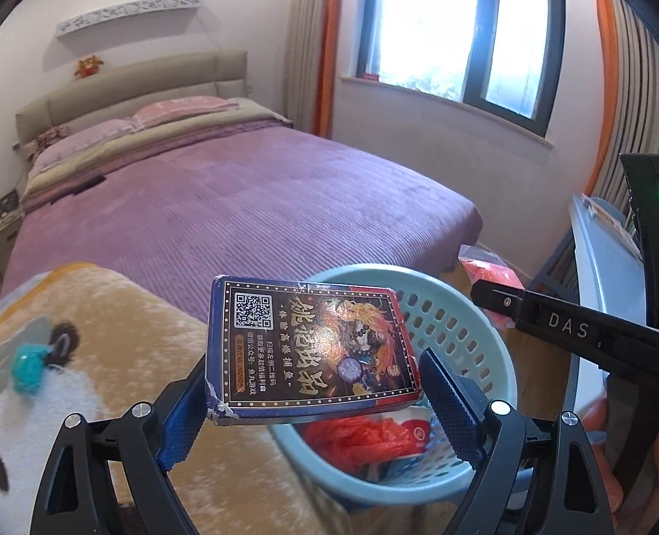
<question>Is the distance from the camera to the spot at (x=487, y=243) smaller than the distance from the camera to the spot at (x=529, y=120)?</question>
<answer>no</answer>
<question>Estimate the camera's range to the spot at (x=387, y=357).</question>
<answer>It's roughly 0.105 meters from the lens.</answer>
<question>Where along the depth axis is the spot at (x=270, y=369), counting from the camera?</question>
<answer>About 0.088 meters from the camera.</answer>
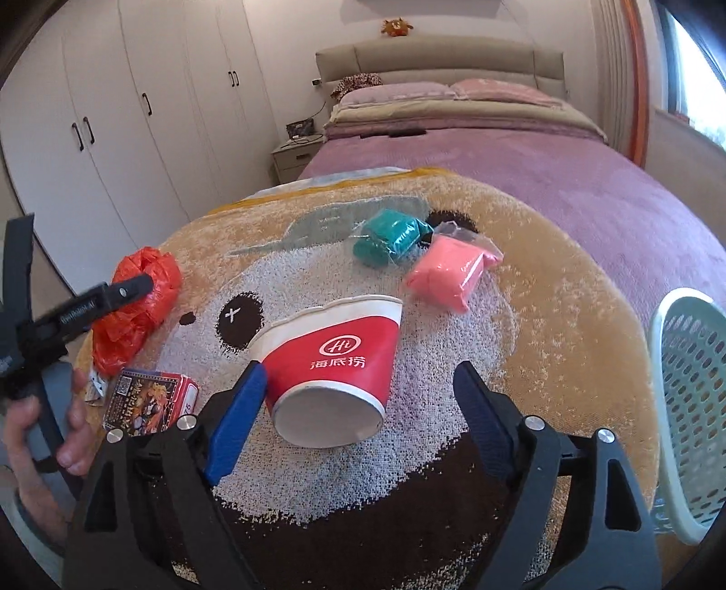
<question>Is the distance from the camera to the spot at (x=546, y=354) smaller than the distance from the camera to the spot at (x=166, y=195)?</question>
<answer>yes</answer>
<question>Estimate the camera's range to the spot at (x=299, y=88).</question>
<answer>It's roughly 1.742 meters from the lens.</answer>
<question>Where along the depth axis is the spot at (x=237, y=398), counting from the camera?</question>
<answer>About 0.086 meters from the camera.</answer>
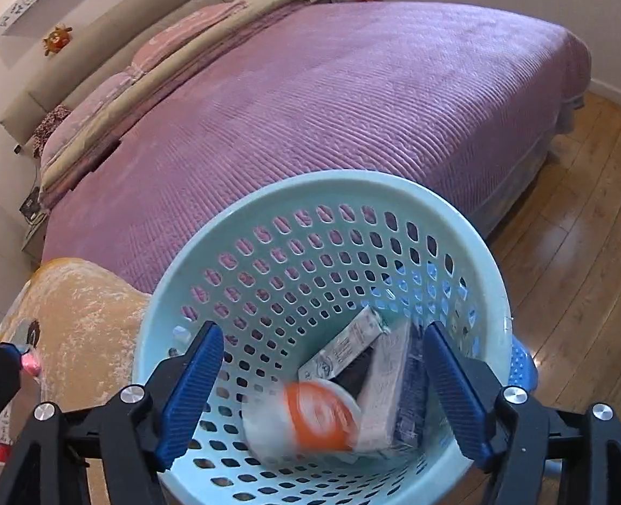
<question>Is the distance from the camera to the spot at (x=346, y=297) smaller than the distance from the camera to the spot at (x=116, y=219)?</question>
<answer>yes</answer>
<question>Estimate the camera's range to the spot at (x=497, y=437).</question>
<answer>It's roughly 0.062 meters from the lens.</answer>
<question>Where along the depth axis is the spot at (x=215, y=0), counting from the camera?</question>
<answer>About 1.618 meters from the camera.</answer>
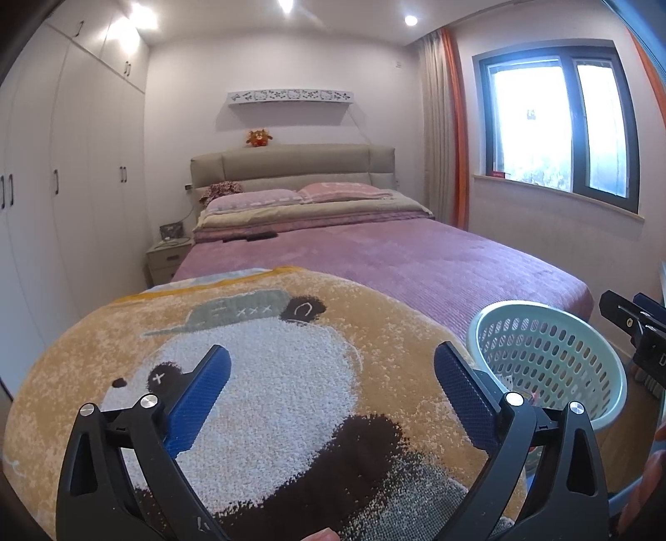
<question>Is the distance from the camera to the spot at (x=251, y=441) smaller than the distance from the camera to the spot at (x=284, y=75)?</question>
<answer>yes</answer>
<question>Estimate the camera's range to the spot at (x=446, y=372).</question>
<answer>It's roughly 0.093 meters from the lens.</answer>
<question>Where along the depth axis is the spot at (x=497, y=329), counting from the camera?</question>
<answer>About 0.345 meters from the camera.</answer>
